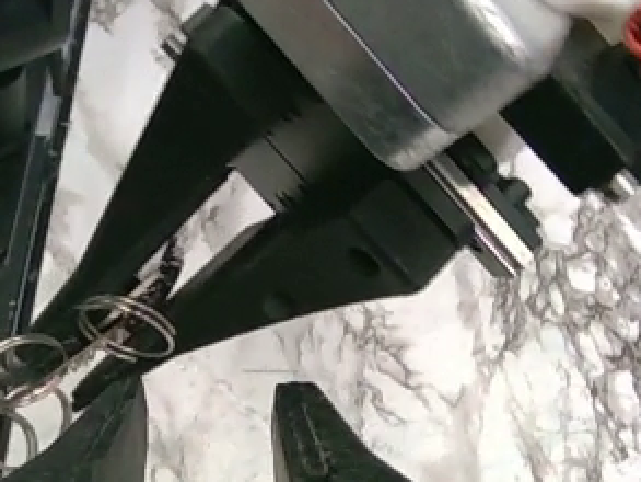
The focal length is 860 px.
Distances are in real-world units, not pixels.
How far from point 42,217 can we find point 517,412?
0.311 m

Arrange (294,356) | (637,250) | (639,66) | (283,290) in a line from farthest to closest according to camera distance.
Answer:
(637,250) > (294,356) > (283,290) > (639,66)

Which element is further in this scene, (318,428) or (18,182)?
(18,182)

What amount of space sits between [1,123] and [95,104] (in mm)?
92

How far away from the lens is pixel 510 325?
1.849ft

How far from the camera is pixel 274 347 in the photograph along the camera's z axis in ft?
1.659

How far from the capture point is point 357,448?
106mm

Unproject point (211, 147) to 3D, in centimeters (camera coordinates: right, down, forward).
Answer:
(-2.1, -1.8, 16.7)

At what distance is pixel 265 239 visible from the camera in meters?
0.185

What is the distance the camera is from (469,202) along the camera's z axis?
0.159m

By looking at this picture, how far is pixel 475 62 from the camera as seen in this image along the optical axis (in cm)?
10.0

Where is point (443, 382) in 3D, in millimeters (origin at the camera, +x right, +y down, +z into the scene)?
(73, 85, 522)

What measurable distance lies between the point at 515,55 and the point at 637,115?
0.76 inches

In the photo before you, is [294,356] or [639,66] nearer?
[639,66]

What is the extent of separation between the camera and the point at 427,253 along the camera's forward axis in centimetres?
16.1

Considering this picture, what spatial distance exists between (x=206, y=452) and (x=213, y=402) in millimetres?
31

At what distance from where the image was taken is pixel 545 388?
539 mm
